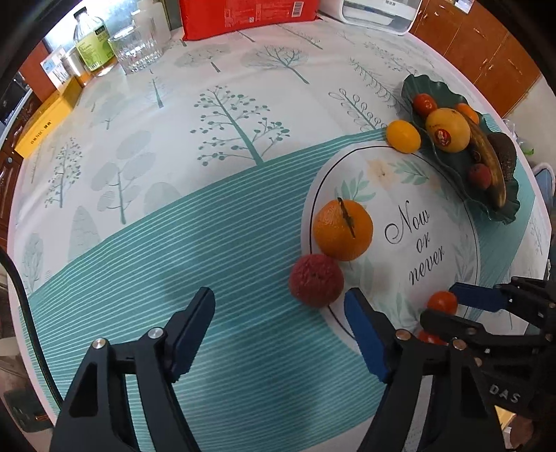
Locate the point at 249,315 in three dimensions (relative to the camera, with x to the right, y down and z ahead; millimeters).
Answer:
(-18, 54, 137)

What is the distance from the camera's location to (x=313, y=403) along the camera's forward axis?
0.120m

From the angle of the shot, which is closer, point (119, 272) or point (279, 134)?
point (119, 272)

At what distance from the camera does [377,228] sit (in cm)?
15.7

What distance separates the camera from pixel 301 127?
0.593ft

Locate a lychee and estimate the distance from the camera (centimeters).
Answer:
[316,280], 11.8 centimeters

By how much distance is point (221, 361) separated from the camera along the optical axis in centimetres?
12.7

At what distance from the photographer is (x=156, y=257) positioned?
0.473ft

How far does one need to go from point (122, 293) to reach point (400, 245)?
229mm

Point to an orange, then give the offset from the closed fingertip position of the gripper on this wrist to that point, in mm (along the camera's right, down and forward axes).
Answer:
(343, 230), offset (39, -38, -9)

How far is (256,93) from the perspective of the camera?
0.193 metres

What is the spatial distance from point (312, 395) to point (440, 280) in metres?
0.143

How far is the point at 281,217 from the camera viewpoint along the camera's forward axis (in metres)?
0.156

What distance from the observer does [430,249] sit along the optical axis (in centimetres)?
15.4

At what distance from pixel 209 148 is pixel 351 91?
0.179 metres

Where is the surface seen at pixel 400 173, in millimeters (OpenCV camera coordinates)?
(117, -59, 173)

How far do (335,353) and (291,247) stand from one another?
3.30 inches

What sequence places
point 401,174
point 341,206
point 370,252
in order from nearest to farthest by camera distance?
point 341,206, point 370,252, point 401,174

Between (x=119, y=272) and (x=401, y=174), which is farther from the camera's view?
(x=401, y=174)
